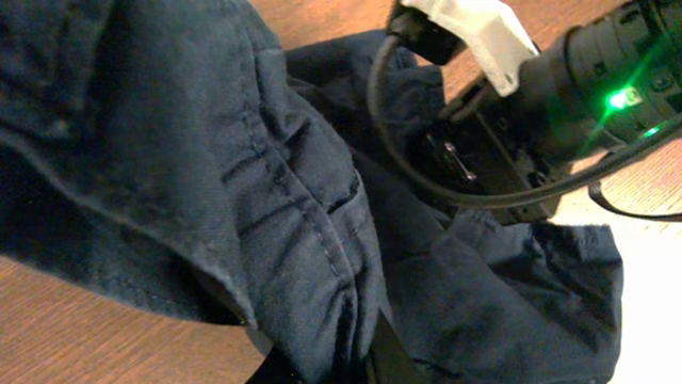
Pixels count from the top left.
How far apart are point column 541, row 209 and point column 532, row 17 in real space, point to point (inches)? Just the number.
9.1
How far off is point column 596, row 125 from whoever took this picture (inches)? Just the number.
5.8
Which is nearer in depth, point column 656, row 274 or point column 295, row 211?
point column 295, row 211
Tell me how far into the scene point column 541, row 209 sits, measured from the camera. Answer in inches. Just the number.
6.3
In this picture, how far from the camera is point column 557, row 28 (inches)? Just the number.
12.0
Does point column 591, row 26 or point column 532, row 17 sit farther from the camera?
point column 532, row 17
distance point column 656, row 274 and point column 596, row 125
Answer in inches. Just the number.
8.3
